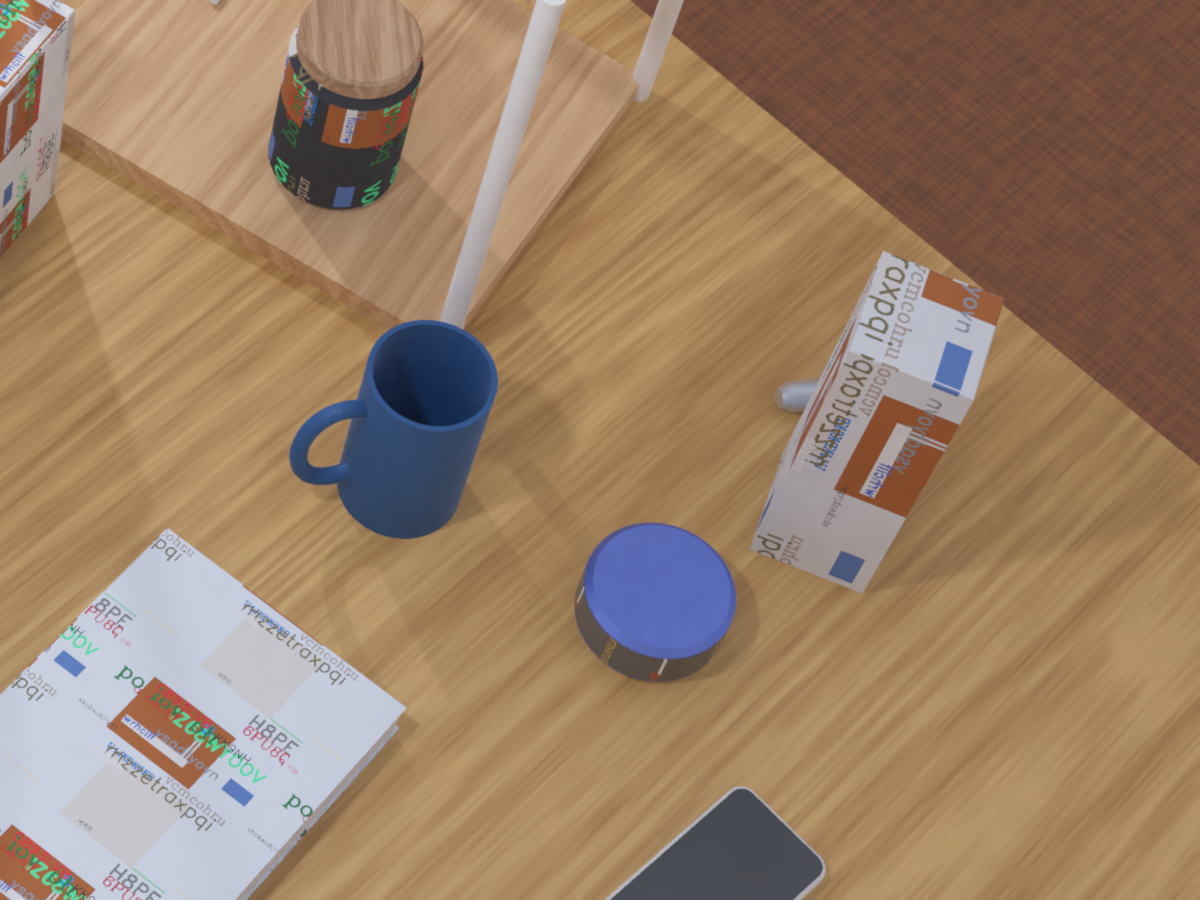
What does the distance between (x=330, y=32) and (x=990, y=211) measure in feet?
3.77

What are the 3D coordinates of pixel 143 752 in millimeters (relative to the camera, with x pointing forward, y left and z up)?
(1594, 233, -154)

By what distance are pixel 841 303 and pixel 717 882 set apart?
400mm

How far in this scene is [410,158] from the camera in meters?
1.84

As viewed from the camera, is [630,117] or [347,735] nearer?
[347,735]

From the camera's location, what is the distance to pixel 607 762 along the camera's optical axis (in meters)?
1.68

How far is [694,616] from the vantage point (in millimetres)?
1695

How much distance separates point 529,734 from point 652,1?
1.27 m

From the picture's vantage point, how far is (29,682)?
1.60 meters

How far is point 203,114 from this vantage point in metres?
1.83

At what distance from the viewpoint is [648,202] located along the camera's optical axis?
1.88 m

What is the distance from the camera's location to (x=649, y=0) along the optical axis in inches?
110.68

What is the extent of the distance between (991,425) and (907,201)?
3.034 feet

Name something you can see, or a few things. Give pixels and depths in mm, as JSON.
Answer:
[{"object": "jar", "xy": [346, 101], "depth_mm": 1726}, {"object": "box", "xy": [877, 421], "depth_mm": 1638}]

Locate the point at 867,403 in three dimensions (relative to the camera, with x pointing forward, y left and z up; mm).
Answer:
(1629, -139, 24)

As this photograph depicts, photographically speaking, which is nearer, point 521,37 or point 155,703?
point 155,703

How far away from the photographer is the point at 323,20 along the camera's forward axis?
173.1cm

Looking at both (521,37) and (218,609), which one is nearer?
(218,609)
